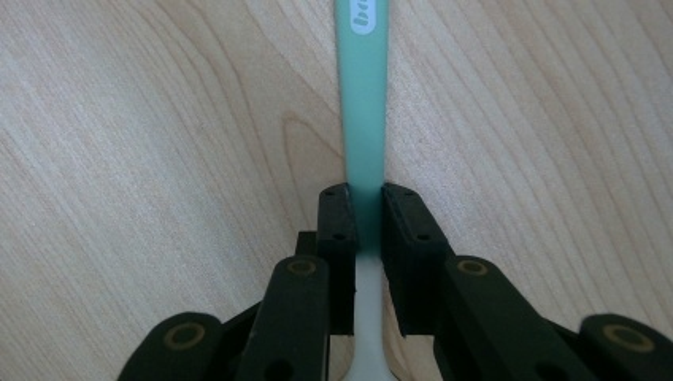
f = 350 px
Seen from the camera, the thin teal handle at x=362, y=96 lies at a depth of 0.086 m.
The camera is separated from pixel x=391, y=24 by 0.101 m.
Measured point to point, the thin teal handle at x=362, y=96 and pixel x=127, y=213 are 0.084 m apart.
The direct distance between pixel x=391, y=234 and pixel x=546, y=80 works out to 0.071 m.
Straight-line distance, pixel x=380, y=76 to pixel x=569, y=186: 0.073 m.
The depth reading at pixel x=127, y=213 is 0.111 m.
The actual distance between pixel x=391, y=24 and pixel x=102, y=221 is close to 0.110 m.
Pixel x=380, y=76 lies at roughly 0.086 m from the camera.
